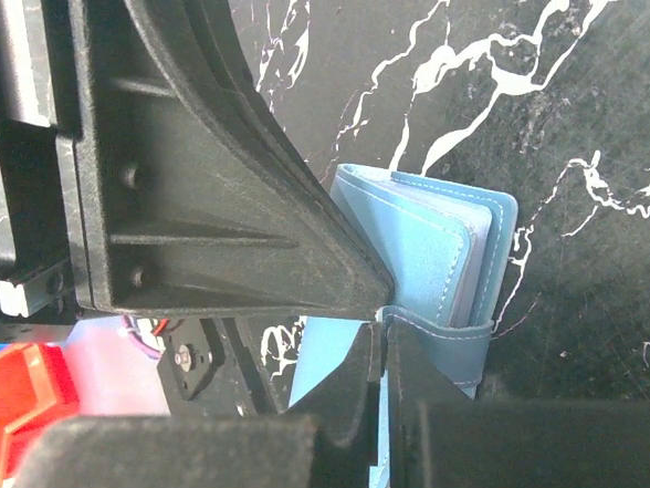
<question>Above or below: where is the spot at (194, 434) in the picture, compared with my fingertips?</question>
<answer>In the picture, the spot at (194, 434) is below the fingertips.</answer>
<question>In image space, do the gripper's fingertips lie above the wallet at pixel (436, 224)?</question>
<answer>No.</answer>
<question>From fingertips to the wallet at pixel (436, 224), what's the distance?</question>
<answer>Estimated at 0.038 metres.</answer>
